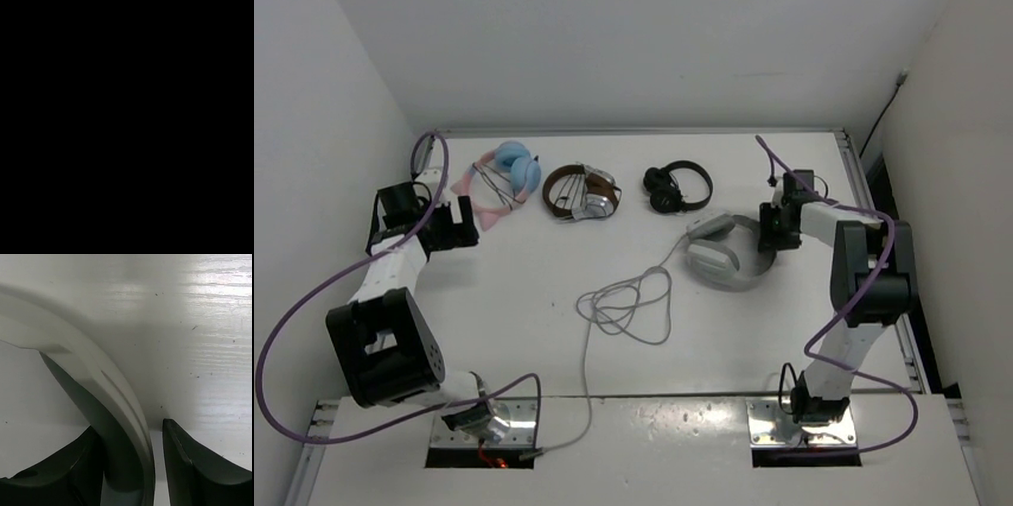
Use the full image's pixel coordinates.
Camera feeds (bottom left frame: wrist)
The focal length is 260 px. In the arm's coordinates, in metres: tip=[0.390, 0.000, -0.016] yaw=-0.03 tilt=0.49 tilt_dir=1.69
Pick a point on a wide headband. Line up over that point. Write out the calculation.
Wide headband: at (89, 365)
Going straight down, the gripper lands at: (134, 423)
Offset right in the image ≈ -0.014 m
Offset up in the image ≈ 0.046 m
Image right, in the arm's axes = (cos(yaw), sin(yaw)) = (cos(-0.03), sin(-0.03)) = (1.000, -0.030)
Image up, in the arm's axes = (-sin(yaw), cos(yaw)) = (0.030, 1.000)
Move = offset right · image right + offset up · image up = -0.014 · (1.000, -0.030) + 0.046 · (0.030, 1.000) = (-0.013, 0.046) m
Target = tip + move = (0.390, 0.000) + (-0.013, 0.046) = (0.377, 0.046) m
Length of the move = √((-0.013)² + 0.046²) = 0.048 m
Lined up before the move (within 0.02 m)? 0.048 ≥ 0.02, so no
